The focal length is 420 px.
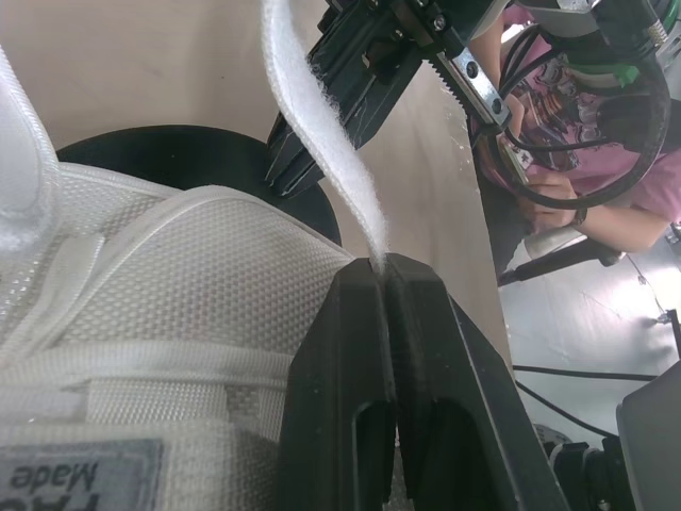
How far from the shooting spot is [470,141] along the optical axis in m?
0.35

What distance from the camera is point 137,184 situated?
10.1cm

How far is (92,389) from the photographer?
0.235 feet

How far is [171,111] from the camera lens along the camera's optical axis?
0.17 m

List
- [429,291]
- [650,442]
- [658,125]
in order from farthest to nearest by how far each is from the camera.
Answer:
[650,442]
[658,125]
[429,291]

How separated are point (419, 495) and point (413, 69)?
139 millimetres

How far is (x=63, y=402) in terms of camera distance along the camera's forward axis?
0.07 meters

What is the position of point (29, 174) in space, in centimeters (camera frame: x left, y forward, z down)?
(6.0, 8.0, -1.5)

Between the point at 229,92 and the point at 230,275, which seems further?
the point at 229,92

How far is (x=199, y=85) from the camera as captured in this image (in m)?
0.18

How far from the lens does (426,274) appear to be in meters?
0.08

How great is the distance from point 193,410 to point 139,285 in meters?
0.03

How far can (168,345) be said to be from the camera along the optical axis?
0.260ft

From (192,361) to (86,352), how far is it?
0.02 meters

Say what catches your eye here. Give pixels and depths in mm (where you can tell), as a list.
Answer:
- pink shirt (596,160): 852 mm
- white strap (320,139)

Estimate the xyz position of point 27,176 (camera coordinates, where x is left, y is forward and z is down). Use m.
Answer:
(0.061, 0.079, -0.015)

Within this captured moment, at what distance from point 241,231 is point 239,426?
0.05 metres
